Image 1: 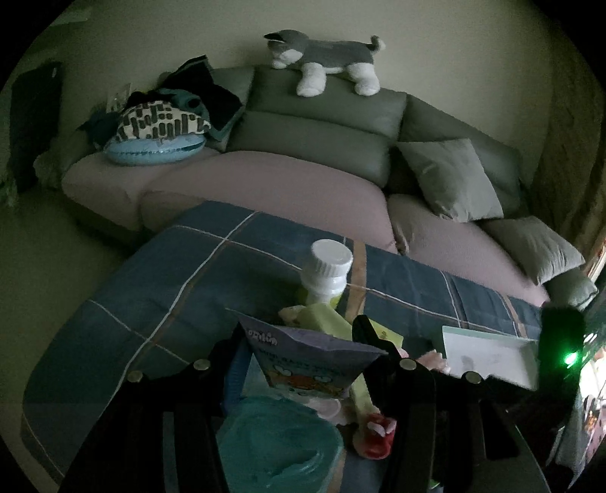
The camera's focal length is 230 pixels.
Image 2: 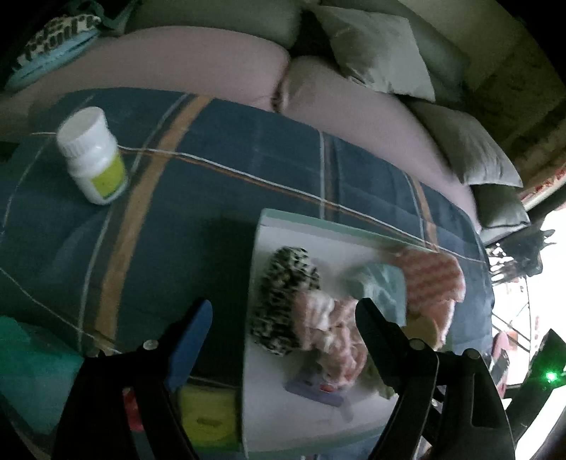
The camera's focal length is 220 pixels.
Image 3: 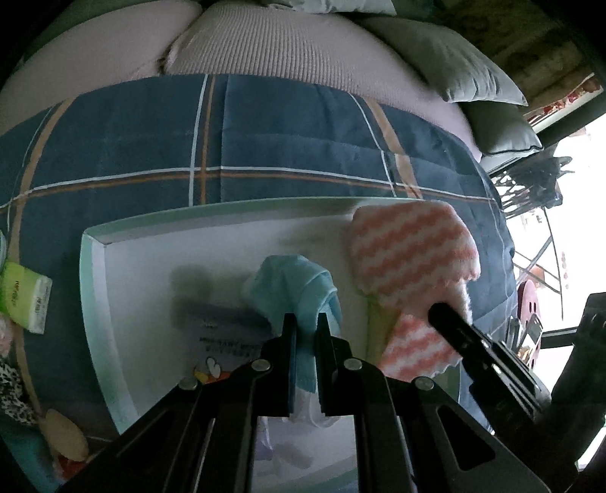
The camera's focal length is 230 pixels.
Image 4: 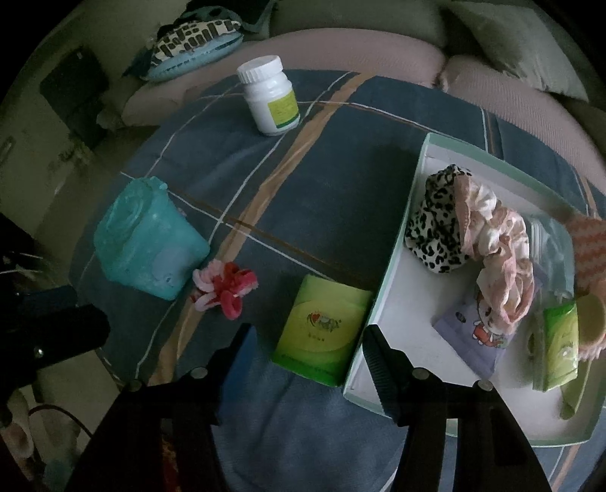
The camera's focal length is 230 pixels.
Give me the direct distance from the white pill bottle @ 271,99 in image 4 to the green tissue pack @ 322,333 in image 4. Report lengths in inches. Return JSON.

{"result_in": 9.3}

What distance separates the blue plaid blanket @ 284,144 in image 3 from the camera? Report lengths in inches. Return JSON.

{"result_in": 7.6}

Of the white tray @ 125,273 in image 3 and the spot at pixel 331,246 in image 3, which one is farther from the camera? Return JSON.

{"result": "spot at pixel 331,246 in image 3"}

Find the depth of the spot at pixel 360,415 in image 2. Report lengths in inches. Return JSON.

{"result_in": 6.8}

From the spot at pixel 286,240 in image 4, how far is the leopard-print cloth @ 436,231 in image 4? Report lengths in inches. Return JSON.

{"result_in": 4.5}

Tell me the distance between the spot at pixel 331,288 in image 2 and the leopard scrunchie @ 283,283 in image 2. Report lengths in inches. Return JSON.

{"result_in": 2.8}

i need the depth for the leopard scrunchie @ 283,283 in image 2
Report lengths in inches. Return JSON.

{"result_in": 6.7}

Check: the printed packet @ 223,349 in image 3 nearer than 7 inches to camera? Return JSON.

{"result": true}

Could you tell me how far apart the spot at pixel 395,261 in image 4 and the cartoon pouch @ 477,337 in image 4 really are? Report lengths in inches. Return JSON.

{"result_in": 3.1}

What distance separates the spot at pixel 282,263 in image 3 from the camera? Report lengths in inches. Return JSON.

{"result_in": 5.2}

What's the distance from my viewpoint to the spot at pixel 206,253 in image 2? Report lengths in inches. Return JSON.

{"result_in": 7.5}

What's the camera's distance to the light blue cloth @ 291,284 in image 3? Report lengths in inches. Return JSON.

{"result_in": 4.8}

